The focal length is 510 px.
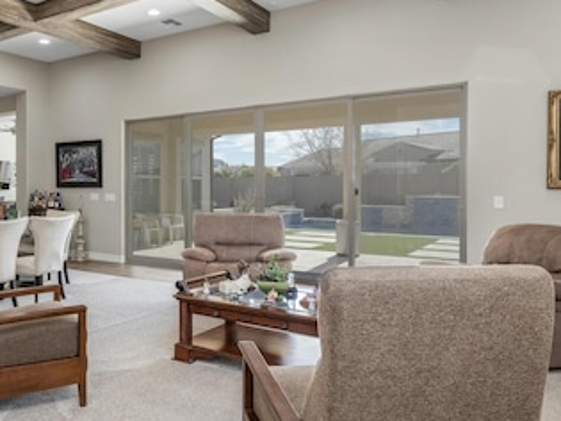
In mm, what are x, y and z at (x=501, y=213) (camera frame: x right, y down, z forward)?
(1996, 20, 5411)

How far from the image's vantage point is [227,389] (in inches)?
118

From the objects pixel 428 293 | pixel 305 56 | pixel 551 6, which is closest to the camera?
pixel 428 293

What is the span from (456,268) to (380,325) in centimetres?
26

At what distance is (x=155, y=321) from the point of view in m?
4.32

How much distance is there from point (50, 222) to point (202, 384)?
8.89ft

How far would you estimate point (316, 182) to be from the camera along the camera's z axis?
6.24m

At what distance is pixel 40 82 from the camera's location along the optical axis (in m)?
7.71

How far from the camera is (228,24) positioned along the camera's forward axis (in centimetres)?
653

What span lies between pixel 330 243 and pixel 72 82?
4771 millimetres

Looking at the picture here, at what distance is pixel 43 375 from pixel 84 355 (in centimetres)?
23

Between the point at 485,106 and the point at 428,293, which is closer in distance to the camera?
the point at 428,293

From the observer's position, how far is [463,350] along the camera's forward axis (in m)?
1.36

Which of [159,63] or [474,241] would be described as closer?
[474,241]

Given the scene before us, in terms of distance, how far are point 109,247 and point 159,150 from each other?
1695 mm

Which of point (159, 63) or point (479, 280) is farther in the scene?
point (159, 63)

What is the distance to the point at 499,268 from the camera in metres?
1.41

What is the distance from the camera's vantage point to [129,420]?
8.27 feet

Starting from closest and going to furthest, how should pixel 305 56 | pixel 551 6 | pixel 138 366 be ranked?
pixel 138 366 < pixel 551 6 < pixel 305 56

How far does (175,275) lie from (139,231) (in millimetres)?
1261

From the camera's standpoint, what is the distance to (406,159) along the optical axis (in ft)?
19.0

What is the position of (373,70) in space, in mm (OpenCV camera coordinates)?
(924, -1503, 5821)

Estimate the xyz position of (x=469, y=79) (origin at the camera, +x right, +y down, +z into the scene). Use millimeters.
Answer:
(1740, -1270, 5450)
